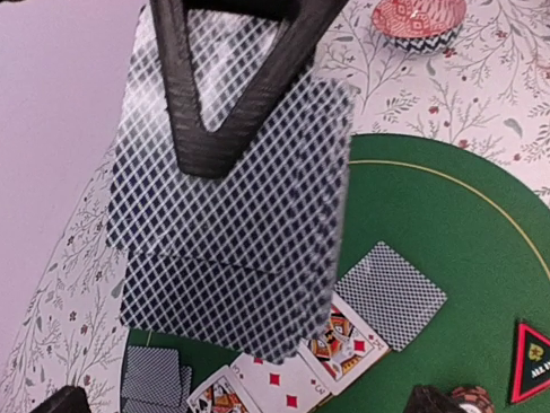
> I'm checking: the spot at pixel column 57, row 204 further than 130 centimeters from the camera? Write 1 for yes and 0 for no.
0
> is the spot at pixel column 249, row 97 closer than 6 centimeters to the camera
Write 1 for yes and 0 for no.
0
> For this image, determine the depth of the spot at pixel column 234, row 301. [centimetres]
12.4
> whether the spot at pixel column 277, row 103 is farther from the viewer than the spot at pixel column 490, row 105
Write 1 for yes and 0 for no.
0
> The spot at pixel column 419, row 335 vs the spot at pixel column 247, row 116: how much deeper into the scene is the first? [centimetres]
16.8
